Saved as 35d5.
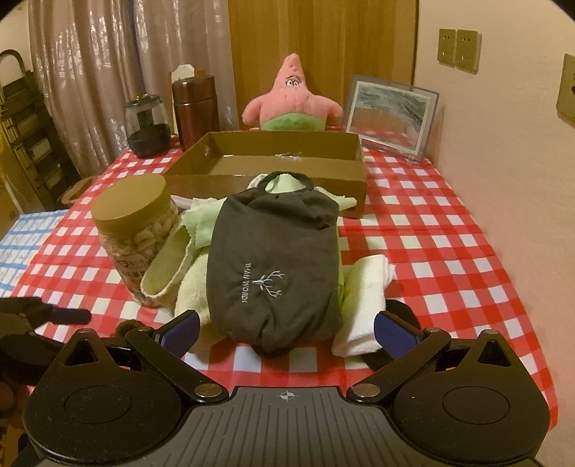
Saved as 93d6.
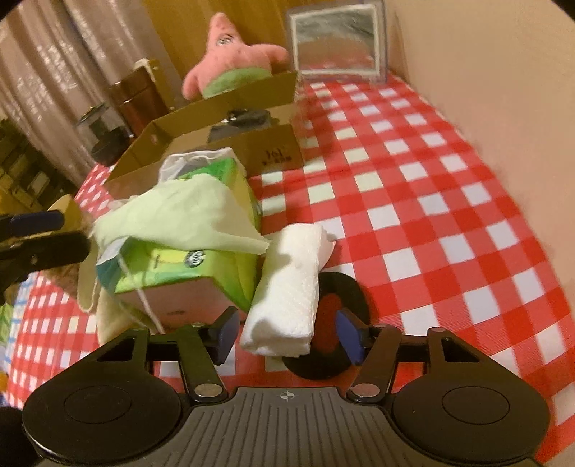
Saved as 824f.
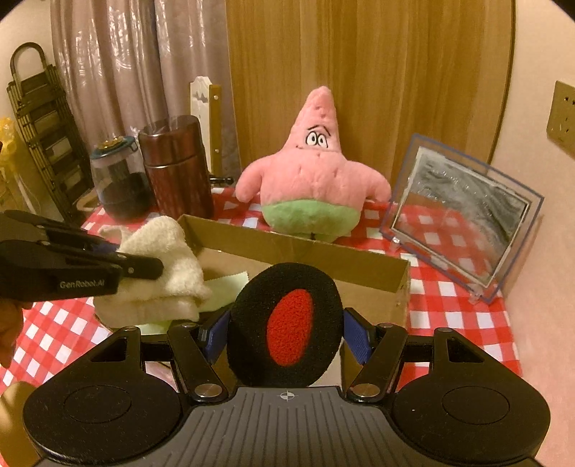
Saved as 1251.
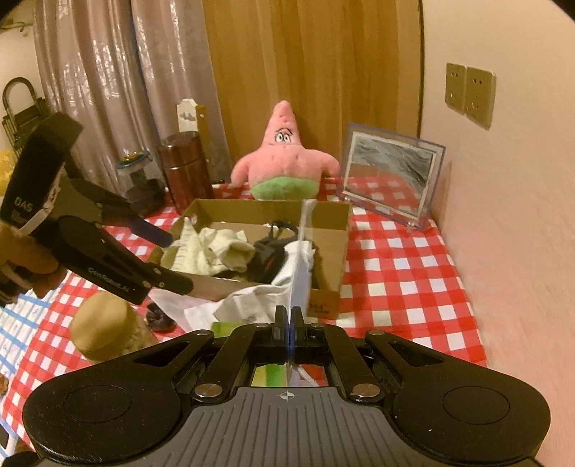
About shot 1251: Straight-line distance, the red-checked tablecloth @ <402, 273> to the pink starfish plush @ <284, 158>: 325 millimeters.
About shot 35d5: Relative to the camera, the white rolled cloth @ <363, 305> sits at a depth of 238 millimeters.
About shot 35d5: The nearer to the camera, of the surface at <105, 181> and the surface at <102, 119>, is the surface at <105, 181>.
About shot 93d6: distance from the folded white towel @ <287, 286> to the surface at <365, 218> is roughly 115 millimeters
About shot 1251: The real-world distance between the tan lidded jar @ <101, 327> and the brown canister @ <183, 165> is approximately 425 millimeters.
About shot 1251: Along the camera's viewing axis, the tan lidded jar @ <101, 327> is 246 millimeters out.
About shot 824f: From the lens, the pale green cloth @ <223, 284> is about 373 millimeters away.
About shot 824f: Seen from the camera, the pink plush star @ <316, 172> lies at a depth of 357 millimeters.
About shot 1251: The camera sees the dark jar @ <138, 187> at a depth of 625 millimeters.
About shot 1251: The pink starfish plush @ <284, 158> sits 538 millimeters from the camera.
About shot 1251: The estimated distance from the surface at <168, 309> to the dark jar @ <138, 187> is 409 millimeters.
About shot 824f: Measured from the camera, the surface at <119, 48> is 1036 millimeters away.
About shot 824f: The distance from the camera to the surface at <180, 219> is 394 millimeters.
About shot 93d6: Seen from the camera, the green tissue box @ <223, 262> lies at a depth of 180 millimeters.
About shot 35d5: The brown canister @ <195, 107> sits 552 millimeters from the camera.
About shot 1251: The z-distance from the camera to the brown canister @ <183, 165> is 564 millimeters.
